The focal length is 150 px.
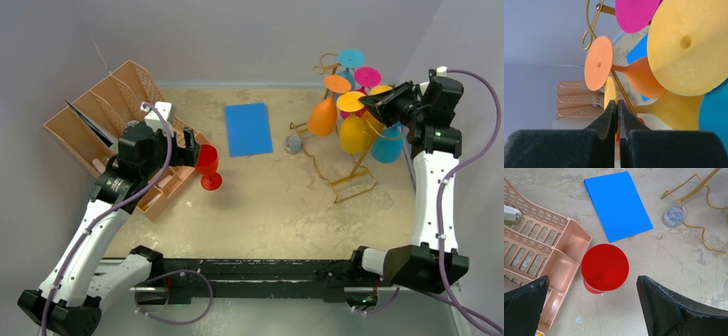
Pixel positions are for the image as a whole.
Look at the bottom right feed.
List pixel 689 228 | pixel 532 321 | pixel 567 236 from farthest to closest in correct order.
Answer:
pixel 689 228 → pixel 567 236 → pixel 532 321

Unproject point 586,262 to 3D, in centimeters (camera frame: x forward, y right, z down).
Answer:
(27.0, -5.4, 1.9)

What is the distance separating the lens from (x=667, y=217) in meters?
0.495

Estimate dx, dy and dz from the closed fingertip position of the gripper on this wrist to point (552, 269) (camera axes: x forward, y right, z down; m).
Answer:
(0.219, -0.139, 0.018)

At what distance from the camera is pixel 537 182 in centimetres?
46.0

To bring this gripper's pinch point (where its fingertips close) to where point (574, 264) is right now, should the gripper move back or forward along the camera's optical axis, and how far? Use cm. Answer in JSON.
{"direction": "forward", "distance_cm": 23.1}

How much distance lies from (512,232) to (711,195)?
27.07 inches

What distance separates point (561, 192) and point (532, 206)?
142 mm

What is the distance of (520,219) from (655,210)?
426mm

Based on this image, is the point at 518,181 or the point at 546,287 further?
the point at 518,181

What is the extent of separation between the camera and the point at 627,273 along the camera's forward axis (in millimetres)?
258

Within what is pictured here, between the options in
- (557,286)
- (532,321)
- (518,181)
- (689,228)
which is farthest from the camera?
(689,228)

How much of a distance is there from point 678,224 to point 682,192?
0.161 meters

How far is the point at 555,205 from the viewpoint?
449 millimetres

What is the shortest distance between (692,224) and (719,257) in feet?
0.456

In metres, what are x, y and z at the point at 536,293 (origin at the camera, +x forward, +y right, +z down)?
(0.114, -0.064, 0.033)

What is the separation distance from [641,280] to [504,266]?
0.375 meters

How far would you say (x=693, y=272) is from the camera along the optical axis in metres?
0.485

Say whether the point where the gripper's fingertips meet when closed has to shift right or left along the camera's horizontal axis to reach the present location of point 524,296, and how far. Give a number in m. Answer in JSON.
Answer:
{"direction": "left", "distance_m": 0.042}

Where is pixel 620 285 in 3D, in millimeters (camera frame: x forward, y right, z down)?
(249, 6, 54)

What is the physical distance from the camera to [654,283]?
0.124 metres

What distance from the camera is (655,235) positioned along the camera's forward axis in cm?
49.6

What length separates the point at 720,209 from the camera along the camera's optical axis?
59.7 cm

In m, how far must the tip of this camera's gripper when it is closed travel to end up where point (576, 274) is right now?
0.271

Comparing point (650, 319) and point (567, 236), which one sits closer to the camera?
point (650, 319)

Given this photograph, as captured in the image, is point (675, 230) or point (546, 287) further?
point (675, 230)

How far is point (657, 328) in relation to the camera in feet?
0.364
